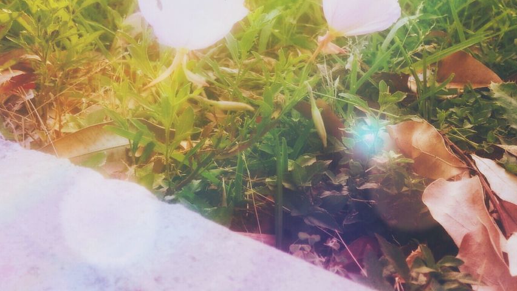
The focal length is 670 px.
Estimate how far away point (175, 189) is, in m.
0.28
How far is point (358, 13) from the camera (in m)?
0.28
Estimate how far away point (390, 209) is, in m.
0.27
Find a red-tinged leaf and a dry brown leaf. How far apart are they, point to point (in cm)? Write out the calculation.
Red-tinged leaf: pixel (426, 149), depth ≈ 28.6 cm
Dry brown leaf: pixel (471, 231), depth ≈ 24.9 cm
Offset in the image plane ≈ 2.8 cm
Depth offset = 28.6 − 24.9 = 3.7 cm
Distance = √(offset in the image plane² + depth offset²) = √(2.8² + 3.7²) = 4.6 cm
